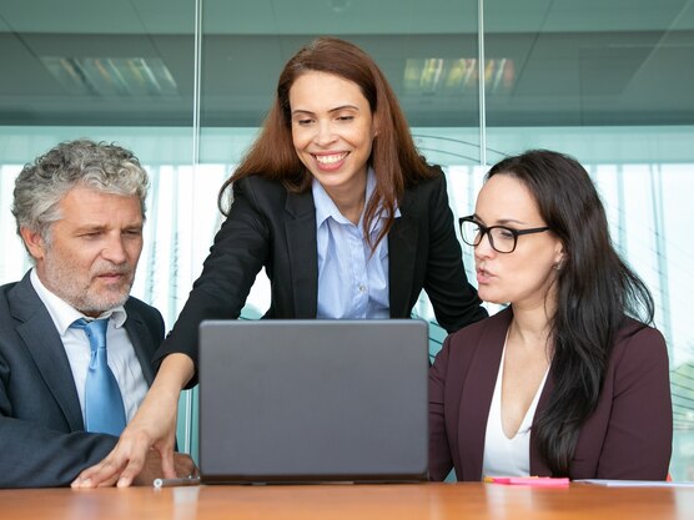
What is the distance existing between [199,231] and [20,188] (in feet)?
7.30

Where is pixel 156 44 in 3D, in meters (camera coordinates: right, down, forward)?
(-0.92, -1.04, 4.96)

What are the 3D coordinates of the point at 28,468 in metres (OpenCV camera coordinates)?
(-0.56, 0.37, 1.82)

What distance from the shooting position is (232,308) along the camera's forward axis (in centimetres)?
217

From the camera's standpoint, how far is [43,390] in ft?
7.29

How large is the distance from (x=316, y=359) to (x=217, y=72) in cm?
364

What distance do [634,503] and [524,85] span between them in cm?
377

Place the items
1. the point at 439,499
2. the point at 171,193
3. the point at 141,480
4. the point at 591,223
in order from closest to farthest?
1. the point at 439,499
2. the point at 141,480
3. the point at 591,223
4. the point at 171,193

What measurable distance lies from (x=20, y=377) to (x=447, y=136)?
2.98 metres

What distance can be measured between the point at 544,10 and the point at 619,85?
51cm

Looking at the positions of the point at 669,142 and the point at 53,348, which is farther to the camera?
the point at 669,142

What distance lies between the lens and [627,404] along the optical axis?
2093 mm

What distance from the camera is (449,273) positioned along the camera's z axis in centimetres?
275

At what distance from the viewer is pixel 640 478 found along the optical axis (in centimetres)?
203

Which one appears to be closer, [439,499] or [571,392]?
[439,499]

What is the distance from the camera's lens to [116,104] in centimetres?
485

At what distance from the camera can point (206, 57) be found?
495 cm

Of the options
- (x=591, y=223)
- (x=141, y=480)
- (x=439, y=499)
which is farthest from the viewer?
(x=591, y=223)

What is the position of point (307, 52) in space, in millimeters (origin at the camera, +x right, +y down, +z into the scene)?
(-94, -495, 2471)

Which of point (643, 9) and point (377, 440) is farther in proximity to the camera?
point (643, 9)

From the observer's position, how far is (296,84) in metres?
2.47

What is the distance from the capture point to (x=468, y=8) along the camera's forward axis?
4.97 meters

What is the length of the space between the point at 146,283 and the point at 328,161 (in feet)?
7.94
